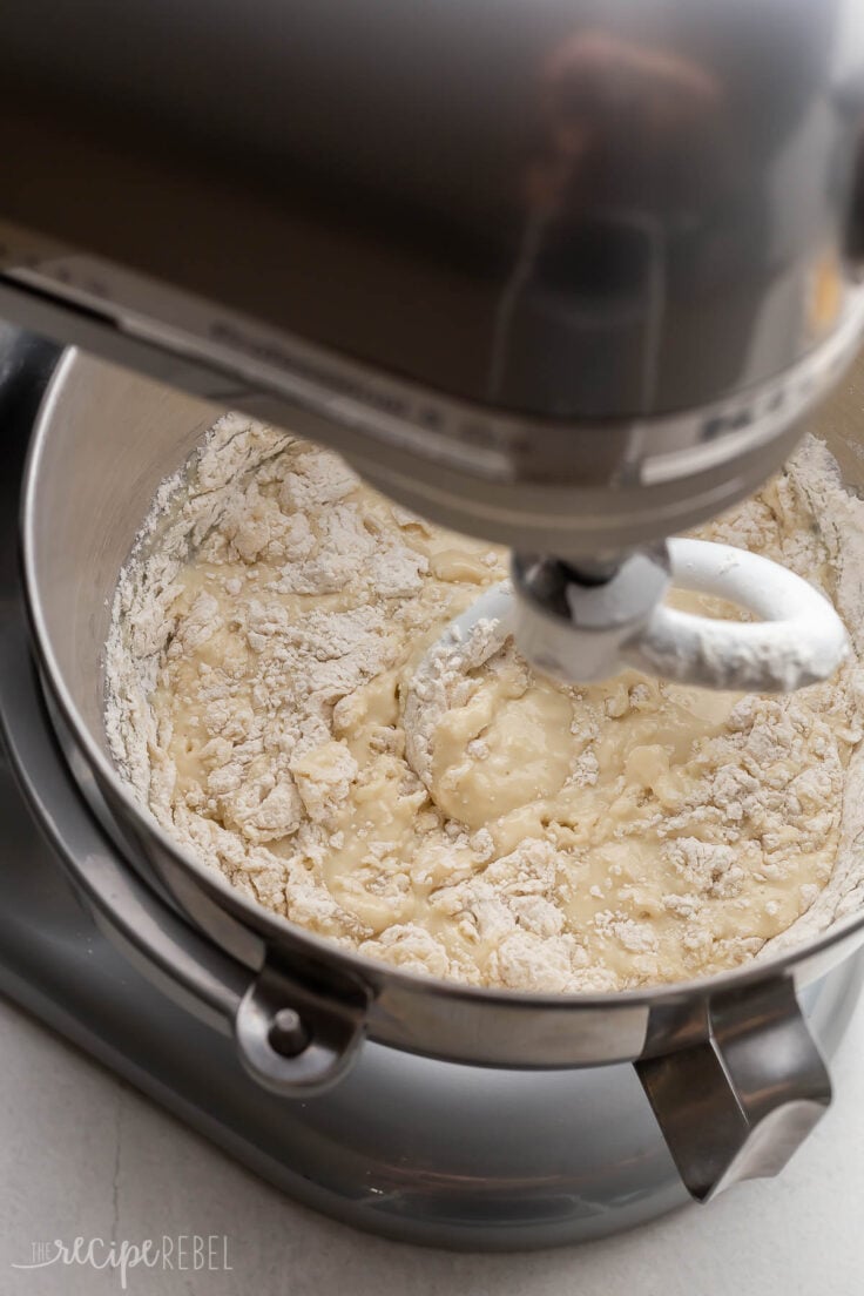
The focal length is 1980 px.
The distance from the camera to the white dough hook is 19.3 inches.
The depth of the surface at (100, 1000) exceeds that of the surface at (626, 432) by 12.0 inches.
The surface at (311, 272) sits 16.1 inches from the camera.
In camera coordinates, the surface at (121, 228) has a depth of 16.7 inches.
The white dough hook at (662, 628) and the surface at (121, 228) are 6.5 inches apart.
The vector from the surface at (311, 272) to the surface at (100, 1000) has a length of 14.9 inches.
